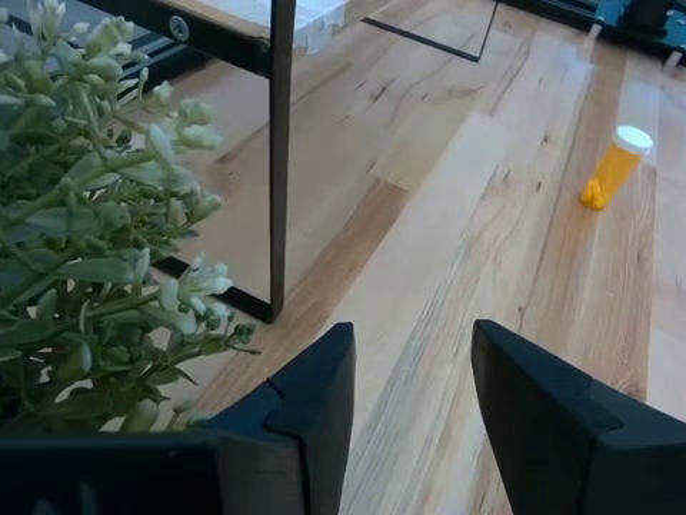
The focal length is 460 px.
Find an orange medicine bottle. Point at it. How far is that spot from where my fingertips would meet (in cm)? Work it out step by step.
Where the fingertips would meet: pixel (413, 343), depth ≈ 11.0 cm
Orange medicine bottle: pixel (630, 145), depth ≈ 32.0 cm
Forward = object depth - fingertip depth = 32.0 - 11.0 = 21.0 cm
Right of the fingertips ≈ 17.1 cm
Down from the fingertips ≈ -10.0 cm
Straight-line distance = sqrt(forward^2 + right^2 + down^2) = sqrt(21.0^2 + 17.1^2 + (-10.0)^2) = 28.9 cm
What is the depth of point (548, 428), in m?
0.07
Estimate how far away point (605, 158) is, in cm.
34.3
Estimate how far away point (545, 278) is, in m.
0.30
